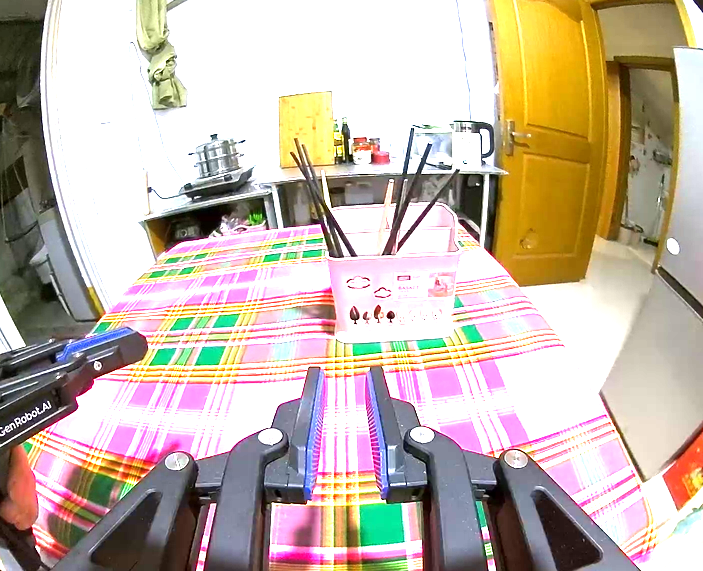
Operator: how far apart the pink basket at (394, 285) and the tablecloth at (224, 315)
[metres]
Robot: about 0.267m
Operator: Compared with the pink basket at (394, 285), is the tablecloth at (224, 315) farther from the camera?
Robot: yep
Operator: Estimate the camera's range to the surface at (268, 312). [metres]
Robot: about 0.437m
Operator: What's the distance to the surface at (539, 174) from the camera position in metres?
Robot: about 1.375m
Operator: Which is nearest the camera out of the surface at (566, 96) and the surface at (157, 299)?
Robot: the surface at (157, 299)
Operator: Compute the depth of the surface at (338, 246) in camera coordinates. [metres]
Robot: about 0.348m
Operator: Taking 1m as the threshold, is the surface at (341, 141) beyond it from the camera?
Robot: yep
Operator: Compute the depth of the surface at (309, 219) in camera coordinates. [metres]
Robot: about 1.712m
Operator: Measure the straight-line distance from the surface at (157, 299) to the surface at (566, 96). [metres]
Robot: about 2.007m
